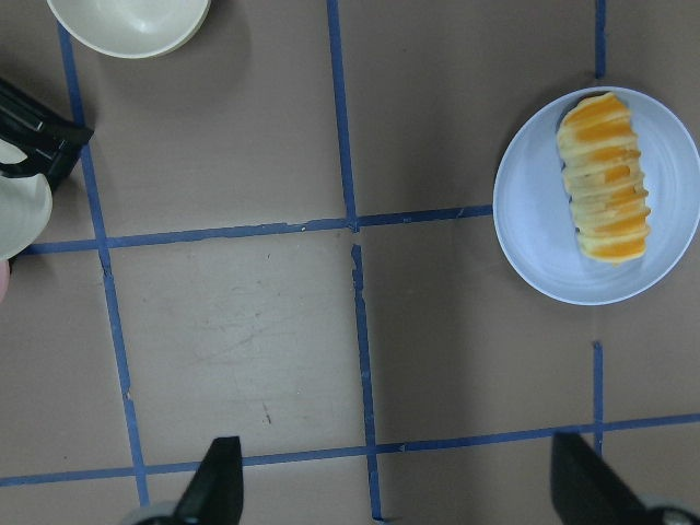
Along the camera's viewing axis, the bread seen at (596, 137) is 0.44m out.
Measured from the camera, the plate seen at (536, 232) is 0.49m away.
